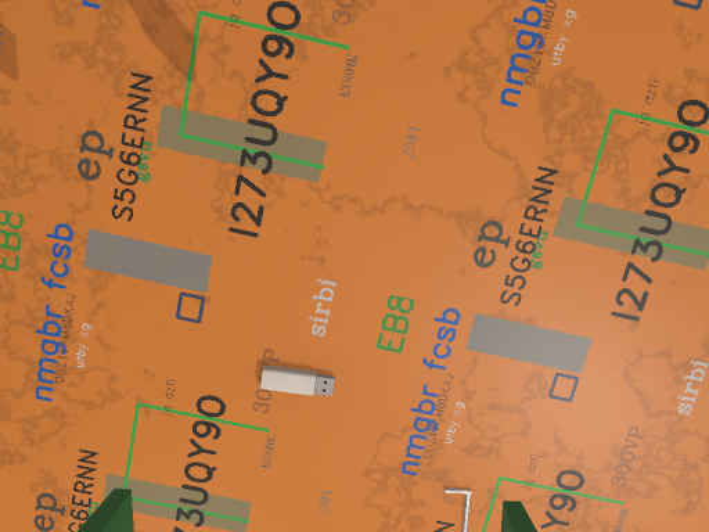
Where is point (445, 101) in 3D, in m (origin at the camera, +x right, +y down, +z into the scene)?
(0.053, -0.095, 0.340)

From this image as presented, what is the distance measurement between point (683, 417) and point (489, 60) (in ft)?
0.855

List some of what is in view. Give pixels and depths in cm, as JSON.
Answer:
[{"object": "USB stick", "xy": [297, 381], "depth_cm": 36.7}, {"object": "hex key", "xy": [467, 503], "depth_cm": 39.1}]

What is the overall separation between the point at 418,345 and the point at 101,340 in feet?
0.659

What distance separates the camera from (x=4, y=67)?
1.101 ft

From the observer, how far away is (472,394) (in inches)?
14.89

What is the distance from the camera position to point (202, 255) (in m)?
0.359

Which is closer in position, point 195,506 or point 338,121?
point 338,121

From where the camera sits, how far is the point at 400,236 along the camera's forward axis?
0.356m

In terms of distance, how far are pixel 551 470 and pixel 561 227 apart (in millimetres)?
163

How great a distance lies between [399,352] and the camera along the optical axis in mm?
372

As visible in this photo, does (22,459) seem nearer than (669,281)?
No

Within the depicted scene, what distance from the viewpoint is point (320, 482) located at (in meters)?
0.391

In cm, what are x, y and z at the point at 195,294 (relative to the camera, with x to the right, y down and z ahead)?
(-9.9, 1.8, 36.4)

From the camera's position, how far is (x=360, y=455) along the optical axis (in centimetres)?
38.7

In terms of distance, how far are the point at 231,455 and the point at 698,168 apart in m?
0.342

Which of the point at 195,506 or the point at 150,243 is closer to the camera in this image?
the point at 150,243

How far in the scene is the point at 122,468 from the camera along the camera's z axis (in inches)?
15.33
